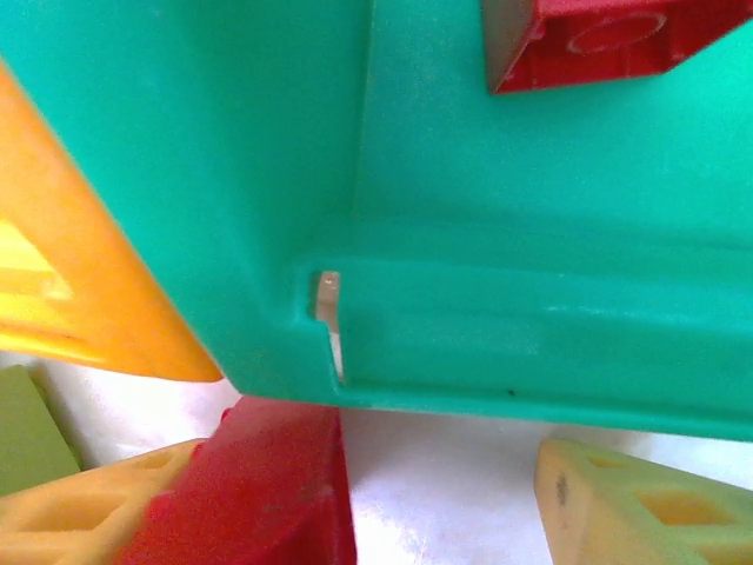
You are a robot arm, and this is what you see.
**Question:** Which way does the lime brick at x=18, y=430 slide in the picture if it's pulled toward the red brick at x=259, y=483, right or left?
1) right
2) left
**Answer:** 1)

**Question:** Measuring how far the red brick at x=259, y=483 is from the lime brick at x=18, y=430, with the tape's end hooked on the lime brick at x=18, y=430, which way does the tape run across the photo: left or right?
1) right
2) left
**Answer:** 1)

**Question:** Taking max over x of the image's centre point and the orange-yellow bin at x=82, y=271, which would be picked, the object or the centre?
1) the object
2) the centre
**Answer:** 2)

